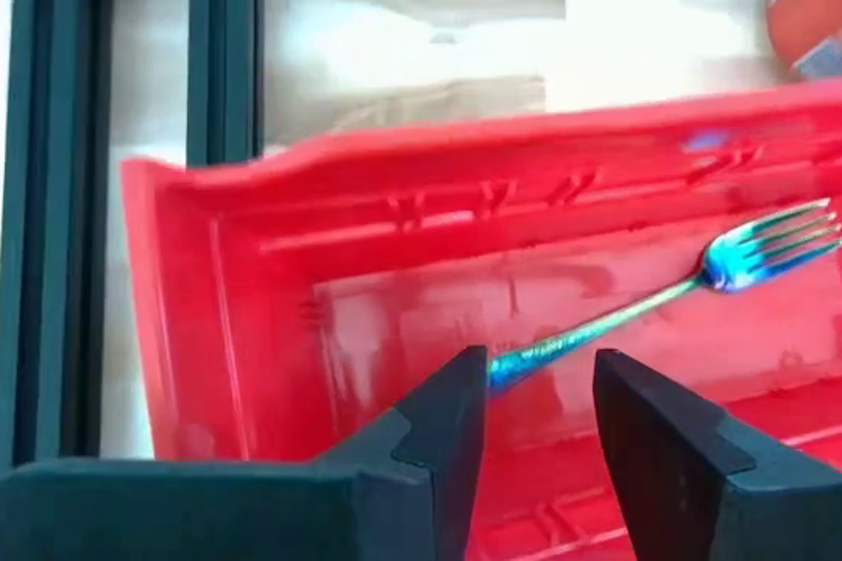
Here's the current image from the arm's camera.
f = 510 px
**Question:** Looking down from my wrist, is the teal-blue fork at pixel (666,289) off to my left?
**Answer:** No

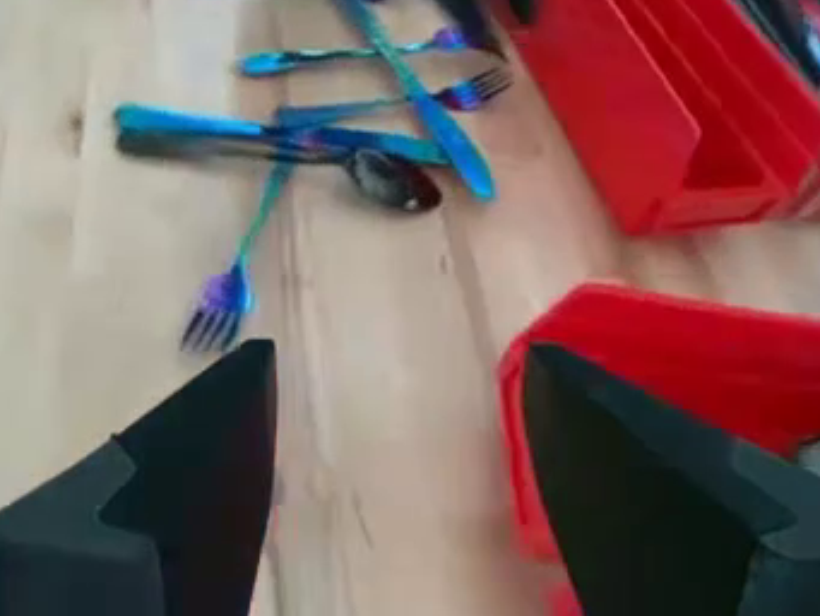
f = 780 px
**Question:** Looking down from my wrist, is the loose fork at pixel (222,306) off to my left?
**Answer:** Yes

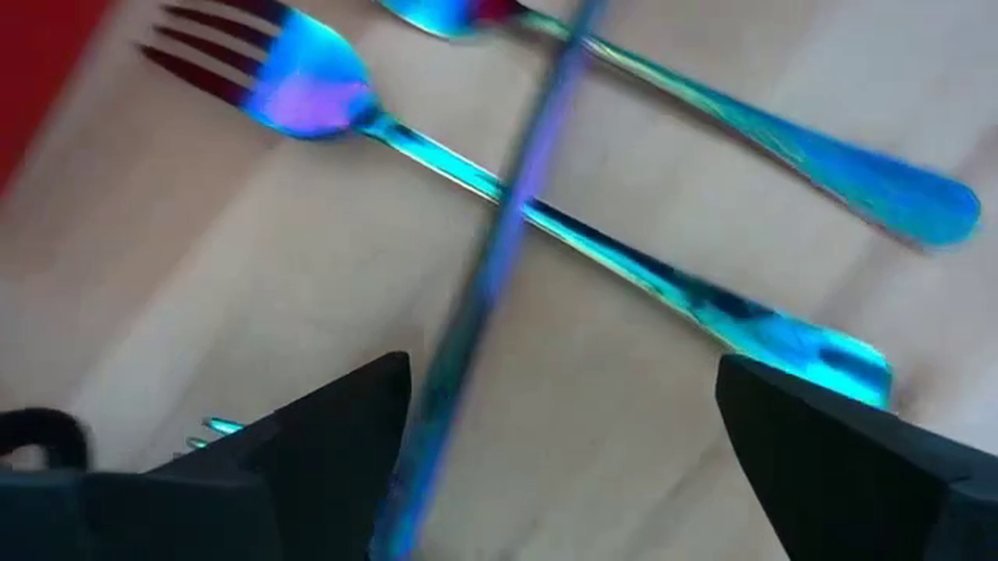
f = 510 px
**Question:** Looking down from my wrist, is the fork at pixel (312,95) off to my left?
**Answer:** Yes

